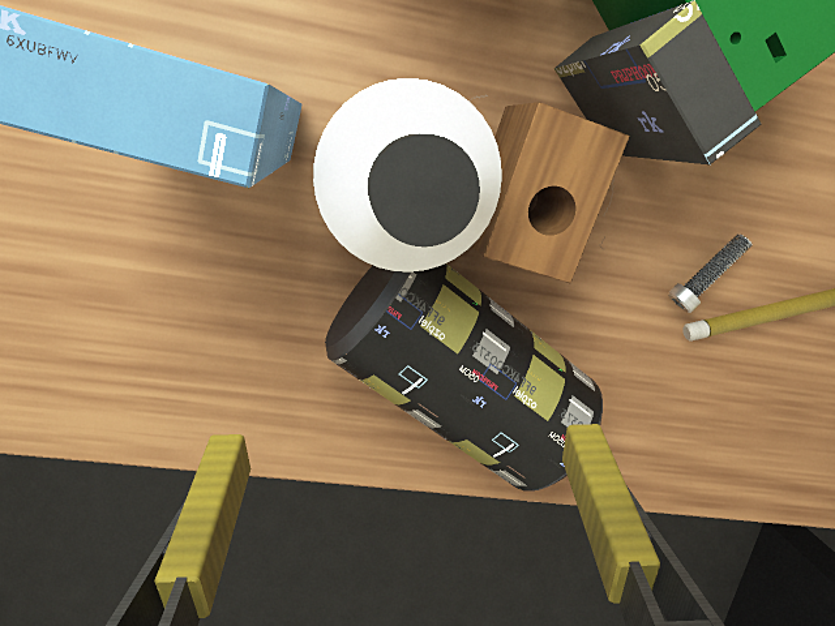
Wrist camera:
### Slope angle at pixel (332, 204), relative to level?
55 degrees

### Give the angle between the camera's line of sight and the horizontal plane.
71 degrees

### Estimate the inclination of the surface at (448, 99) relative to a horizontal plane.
55 degrees

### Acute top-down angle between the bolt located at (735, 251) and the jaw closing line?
45 degrees

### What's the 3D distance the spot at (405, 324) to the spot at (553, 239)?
73mm

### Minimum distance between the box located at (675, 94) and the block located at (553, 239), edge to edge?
5mm

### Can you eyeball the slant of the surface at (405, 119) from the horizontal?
55 degrees

